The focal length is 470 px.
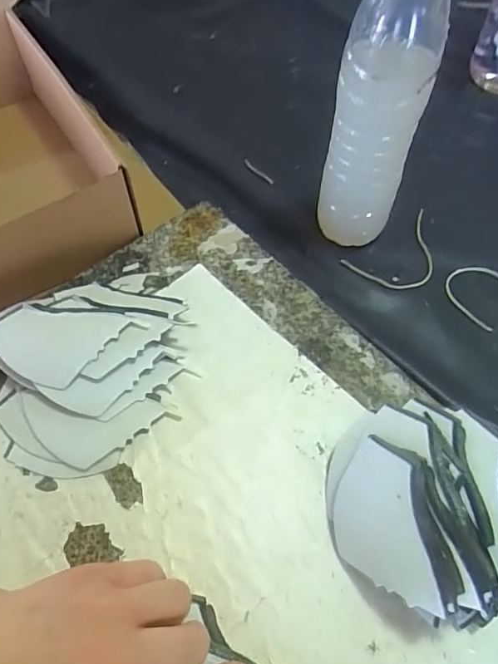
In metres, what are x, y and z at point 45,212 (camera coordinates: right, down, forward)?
(-0.147, -0.083, 0.351)

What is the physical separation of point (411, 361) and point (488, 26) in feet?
1.50

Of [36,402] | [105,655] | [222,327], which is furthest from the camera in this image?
[222,327]

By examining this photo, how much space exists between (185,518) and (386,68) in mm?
318

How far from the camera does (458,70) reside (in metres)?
0.59

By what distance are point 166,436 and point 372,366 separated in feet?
0.52

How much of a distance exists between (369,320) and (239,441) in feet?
0.52

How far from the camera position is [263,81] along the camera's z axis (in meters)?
0.61

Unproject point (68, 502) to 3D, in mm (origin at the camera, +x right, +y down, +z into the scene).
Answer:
(-116, 111, 289)

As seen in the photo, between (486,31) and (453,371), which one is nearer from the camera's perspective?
(453,371)

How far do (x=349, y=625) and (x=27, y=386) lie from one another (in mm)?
253

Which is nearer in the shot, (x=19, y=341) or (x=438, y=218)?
(x=19, y=341)

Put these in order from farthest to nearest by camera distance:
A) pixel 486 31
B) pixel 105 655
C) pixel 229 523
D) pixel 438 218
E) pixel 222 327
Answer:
pixel 486 31
pixel 438 218
pixel 222 327
pixel 229 523
pixel 105 655

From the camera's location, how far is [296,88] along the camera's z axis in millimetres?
604

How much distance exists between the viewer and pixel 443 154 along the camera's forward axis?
1.734 feet

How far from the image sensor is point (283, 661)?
0.798 ft

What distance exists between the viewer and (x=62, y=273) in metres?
0.40

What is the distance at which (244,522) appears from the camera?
28.4 cm

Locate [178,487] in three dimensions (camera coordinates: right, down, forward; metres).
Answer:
(-0.046, 0.103, 0.297)

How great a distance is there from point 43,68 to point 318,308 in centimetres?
32.3

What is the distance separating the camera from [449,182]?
50.5cm

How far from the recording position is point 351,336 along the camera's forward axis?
363mm

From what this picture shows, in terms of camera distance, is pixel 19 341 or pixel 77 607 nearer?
pixel 77 607
